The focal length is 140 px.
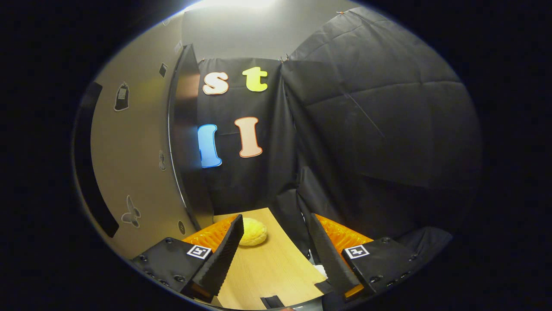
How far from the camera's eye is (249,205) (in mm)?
940

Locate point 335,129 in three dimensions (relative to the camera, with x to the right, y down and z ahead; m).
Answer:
(0.342, -0.193, 0.743)

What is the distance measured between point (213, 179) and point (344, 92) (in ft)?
3.161

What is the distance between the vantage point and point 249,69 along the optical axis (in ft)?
3.101

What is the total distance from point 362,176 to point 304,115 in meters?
0.632

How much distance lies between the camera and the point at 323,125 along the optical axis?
2.704 feet

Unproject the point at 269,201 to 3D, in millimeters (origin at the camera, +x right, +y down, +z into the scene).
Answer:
(-56, 383, 1040)

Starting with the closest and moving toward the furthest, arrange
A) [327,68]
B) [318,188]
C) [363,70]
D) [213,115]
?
[363,70], [327,68], [213,115], [318,188]

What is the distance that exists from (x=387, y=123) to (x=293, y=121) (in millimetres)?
769

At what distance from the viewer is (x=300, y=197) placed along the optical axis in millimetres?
1119

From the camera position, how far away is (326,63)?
0.623 meters

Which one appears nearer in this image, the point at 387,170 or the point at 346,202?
the point at 387,170

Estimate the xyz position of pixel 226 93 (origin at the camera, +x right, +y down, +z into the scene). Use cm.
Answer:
(-36.3, -52.8, 84.6)

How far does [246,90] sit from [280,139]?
0.514m

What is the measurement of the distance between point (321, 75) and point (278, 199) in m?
1.075

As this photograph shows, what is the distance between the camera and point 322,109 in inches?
31.10

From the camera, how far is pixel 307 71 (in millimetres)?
805

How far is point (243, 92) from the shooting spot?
91.8cm

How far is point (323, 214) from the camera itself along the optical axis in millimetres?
911

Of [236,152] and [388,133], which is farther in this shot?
[236,152]

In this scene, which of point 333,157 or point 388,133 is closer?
point 388,133

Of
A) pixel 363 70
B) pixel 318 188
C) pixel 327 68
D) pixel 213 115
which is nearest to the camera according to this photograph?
pixel 363 70

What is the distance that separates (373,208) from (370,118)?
54.6cm
